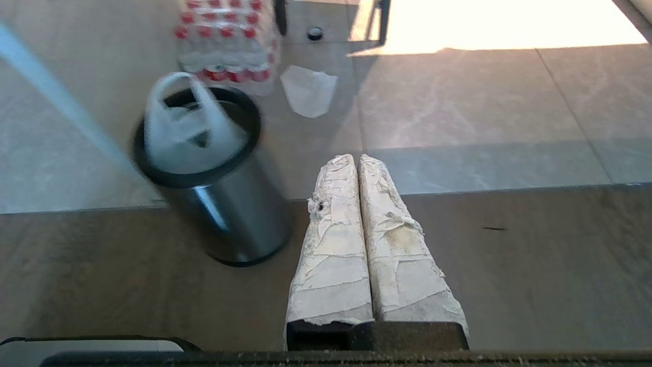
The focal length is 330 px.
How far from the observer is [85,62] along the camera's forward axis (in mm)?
573

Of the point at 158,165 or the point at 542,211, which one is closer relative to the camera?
the point at 158,165

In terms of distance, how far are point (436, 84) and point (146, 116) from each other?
0.831 m

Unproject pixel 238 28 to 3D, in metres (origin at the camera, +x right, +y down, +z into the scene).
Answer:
(-0.236, -0.419, 0.875)

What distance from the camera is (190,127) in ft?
1.792

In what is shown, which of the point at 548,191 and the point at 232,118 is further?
the point at 548,191

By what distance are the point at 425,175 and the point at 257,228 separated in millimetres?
461

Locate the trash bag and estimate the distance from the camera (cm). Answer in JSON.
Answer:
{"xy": [178, 127], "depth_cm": 53.0}

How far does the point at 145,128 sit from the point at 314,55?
72.8 centimetres

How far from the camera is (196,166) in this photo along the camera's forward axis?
0.546 metres

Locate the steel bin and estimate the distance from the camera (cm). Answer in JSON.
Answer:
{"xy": [229, 214], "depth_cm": 56.6}

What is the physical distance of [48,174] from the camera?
2.932ft

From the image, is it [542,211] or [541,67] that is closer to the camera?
[542,211]

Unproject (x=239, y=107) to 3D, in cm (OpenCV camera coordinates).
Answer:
(-15.0, -13.3, 56.5)

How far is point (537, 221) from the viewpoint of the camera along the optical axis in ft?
2.627

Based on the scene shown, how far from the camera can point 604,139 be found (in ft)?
3.033

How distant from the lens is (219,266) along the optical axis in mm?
750

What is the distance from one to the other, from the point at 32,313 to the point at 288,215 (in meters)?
0.587

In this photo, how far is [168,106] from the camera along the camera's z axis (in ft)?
1.835
